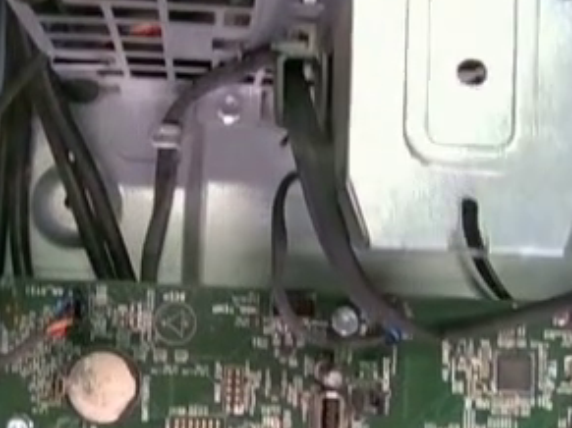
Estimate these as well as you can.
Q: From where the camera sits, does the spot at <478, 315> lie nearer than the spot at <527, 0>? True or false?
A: False
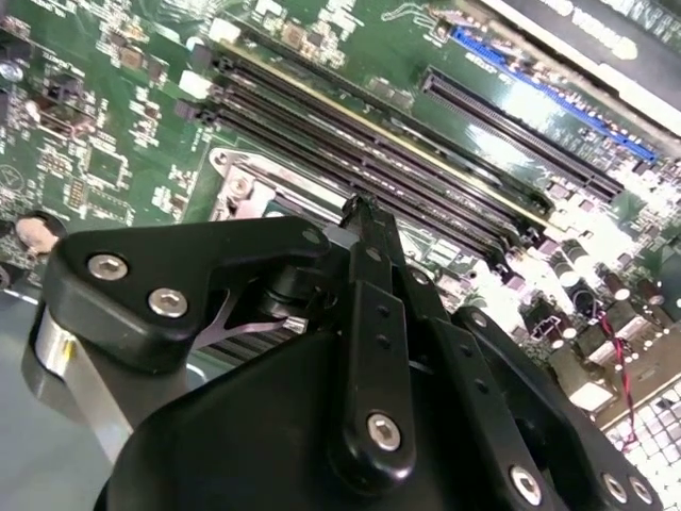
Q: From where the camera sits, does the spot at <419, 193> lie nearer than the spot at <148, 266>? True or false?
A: False
